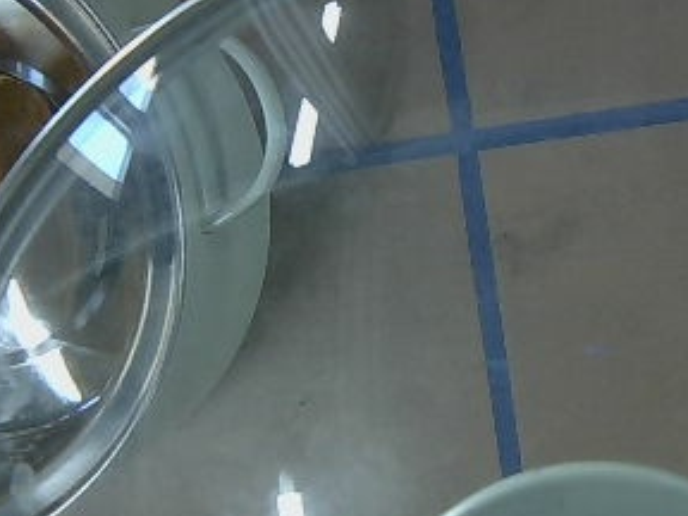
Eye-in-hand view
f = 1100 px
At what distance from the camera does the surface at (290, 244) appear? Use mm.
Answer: 508 mm
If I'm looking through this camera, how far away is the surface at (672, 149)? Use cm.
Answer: 47.4 cm
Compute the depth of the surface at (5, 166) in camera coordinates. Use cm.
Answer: 48.0 cm
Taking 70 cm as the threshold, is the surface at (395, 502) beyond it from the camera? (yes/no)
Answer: no
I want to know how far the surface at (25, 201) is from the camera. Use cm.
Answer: 20.0 cm
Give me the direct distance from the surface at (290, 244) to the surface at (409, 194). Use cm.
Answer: 5.9 cm
